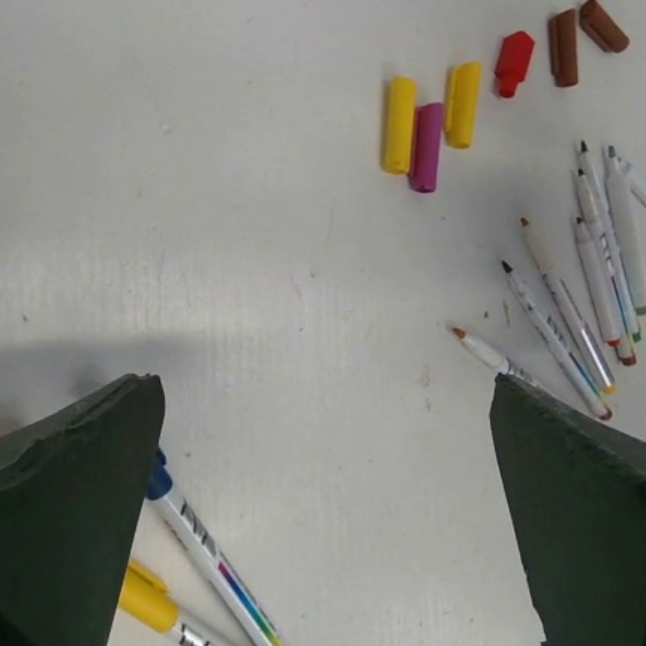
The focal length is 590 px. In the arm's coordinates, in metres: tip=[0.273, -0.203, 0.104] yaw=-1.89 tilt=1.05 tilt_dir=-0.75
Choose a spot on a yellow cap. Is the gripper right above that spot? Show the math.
Yellow cap: at (463, 77)
Where the gripper would land: (190, 369)
Gap right in the image ≈ 0.132 m
Gap up in the image ≈ 0.139 m
Image right, in the arm's axes = (cos(yaw), sin(yaw)) = (cos(-1.89), sin(-1.89)) = (-0.314, -0.949)
Image up, in the arm's axes = (-sin(yaw), cos(yaw)) = (0.949, -0.314)
Move = gap right * image right + gap up * image up = 0.132 * (-0.314, -0.949) + 0.139 * (0.949, -0.314) = (0.090, -0.169) m
Goal = tip + move = (0.273, -0.203) + (0.090, -0.169) = (0.363, -0.372) m
Length of the move = sqrt(0.090^2 + (-0.169)^2) = 0.191 m
Lined up (within 0.02 m)? 0.191 >= 0.02, so no
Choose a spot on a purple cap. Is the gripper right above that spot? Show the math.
Purple cap: at (430, 116)
Where the gripper would land: (190, 369)
Gap right in the image ≈ 0.109 m
Gap up in the image ≈ 0.115 m
Image right, in the arm's axes = (cos(yaw), sin(yaw)) = (cos(-1.89), sin(-1.89)) = (-0.314, -0.949)
Image up, in the arm's axes = (-sin(yaw), cos(yaw)) = (0.949, -0.314)
Move = gap right * image right + gap up * image up = 0.109 * (-0.314, -0.949) + 0.115 * (0.949, -0.314) = (0.075, -0.140) m
Goal = tip + move = (0.273, -0.203) + (0.075, -0.140) = (0.348, -0.343) m
Length of the move = sqrt(0.075^2 + (-0.140)^2) = 0.159 m
Lined up (within 0.02 m)? 0.159 >= 0.02, so no
